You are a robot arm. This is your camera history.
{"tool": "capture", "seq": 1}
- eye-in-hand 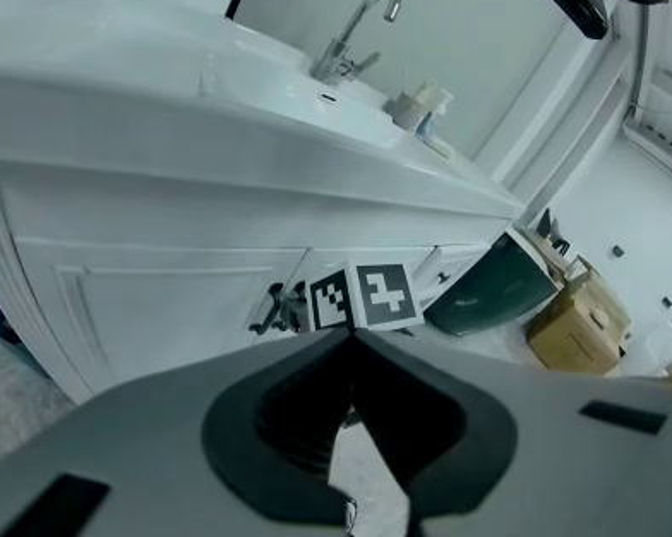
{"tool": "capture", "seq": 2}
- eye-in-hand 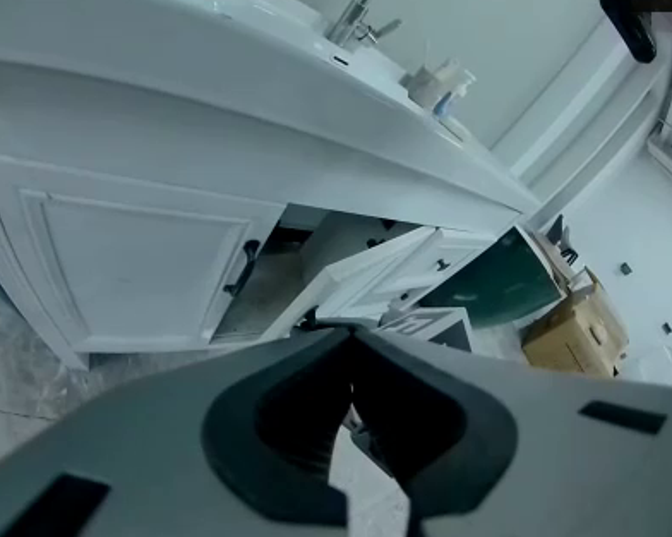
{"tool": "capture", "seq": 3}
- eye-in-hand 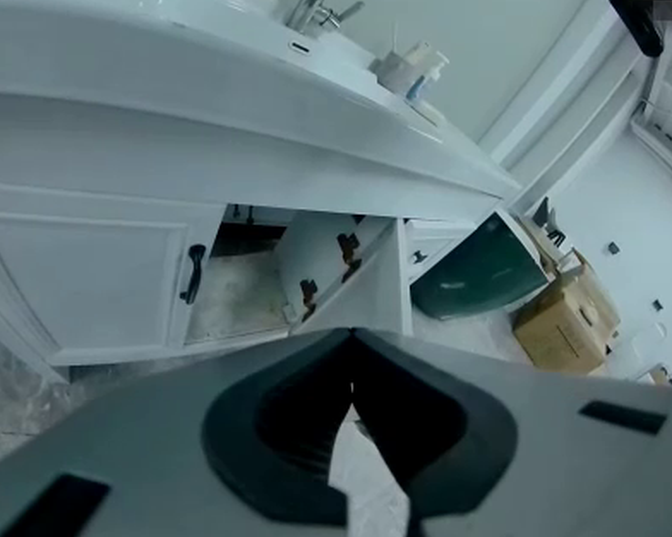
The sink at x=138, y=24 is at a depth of 2.6 inches.
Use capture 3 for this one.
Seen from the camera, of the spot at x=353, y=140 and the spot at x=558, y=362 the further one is the spot at x=558, y=362.
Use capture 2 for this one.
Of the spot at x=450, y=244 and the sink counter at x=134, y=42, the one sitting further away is the spot at x=450, y=244.
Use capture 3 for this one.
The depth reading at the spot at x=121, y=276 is 10.1 inches.
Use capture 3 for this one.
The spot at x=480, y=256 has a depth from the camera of 35.1 inches.
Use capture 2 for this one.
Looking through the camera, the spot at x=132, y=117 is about 4.9 inches away.
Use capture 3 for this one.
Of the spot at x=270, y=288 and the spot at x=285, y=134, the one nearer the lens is the spot at x=285, y=134.
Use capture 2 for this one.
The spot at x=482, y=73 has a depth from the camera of 31.4 inches.
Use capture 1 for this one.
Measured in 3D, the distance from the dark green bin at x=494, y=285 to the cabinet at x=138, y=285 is 44.8 inches.
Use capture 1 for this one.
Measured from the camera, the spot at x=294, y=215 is 9.3 inches away.
